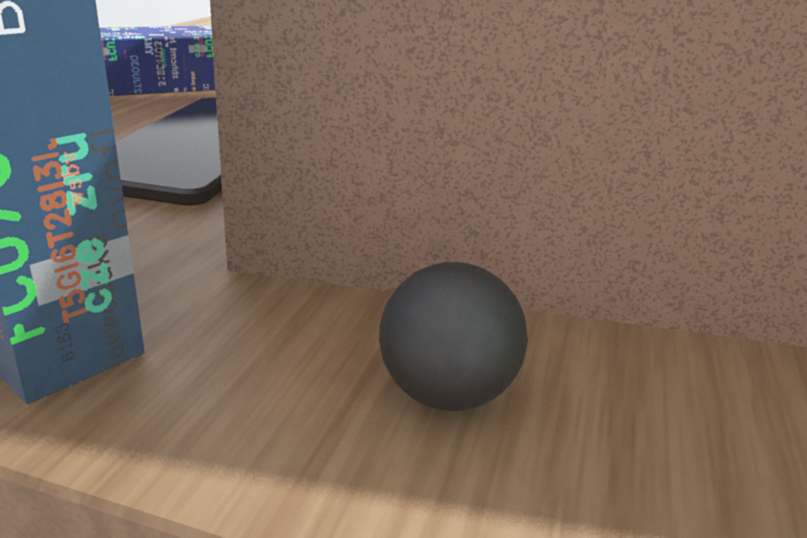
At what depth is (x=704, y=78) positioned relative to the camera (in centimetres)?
21.2

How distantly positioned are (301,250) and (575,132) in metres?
0.11

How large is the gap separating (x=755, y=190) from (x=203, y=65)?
39.5cm

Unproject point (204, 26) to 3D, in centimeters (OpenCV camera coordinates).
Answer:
(-15.1, -18.4, 52.6)

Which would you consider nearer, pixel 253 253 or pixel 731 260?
pixel 731 260

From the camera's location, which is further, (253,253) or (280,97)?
(253,253)

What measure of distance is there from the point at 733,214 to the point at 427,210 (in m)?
0.10

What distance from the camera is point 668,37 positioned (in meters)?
0.21

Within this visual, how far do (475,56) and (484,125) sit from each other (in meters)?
0.02

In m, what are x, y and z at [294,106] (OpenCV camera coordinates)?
(-0.037, -0.056, 0.236)

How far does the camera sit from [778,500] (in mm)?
180

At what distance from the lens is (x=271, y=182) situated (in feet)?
0.82

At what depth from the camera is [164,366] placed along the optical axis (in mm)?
215

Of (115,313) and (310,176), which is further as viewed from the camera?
(310,176)

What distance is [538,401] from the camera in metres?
0.21

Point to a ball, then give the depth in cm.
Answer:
(453, 336), 17.9 cm

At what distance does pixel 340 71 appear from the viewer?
22.8 cm

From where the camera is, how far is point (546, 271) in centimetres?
25.0
